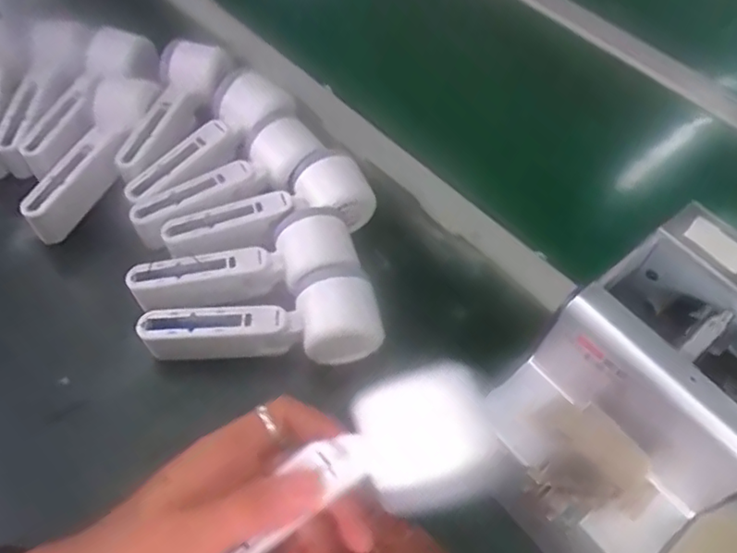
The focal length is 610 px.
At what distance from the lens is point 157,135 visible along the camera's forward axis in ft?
1.59

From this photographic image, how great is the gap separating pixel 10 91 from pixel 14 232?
10.8cm

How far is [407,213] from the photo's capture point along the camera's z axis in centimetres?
52.7

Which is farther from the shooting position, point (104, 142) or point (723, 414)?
point (104, 142)

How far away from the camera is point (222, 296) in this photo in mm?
441

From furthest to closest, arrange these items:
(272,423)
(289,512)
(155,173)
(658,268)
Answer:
(155,173)
(658,268)
(272,423)
(289,512)

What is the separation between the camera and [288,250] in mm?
450

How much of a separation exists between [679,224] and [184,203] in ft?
1.12

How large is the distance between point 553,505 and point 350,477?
134 millimetres

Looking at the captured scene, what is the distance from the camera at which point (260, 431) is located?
308mm

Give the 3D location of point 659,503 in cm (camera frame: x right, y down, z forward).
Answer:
(15.7, 12.2, 33.0)

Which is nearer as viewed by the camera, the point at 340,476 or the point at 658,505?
the point at 340,476

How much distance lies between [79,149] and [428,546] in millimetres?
377

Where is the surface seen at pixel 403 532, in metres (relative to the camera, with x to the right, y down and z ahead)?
(0.020, 0.148, 0.354)

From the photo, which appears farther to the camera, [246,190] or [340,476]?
[246,190]

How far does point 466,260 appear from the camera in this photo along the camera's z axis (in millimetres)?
514

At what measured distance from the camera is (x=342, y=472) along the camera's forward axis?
28.0 cm

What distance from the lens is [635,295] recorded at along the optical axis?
1.276 feet

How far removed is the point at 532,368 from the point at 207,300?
22.7 centimetres

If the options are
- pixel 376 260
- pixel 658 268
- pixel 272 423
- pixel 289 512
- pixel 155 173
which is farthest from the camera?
pixel 376 260

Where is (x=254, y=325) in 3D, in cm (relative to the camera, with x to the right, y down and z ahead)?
(-7.8, 3.3, 41.7)

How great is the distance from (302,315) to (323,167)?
11.9 cm

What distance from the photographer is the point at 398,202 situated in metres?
0.53
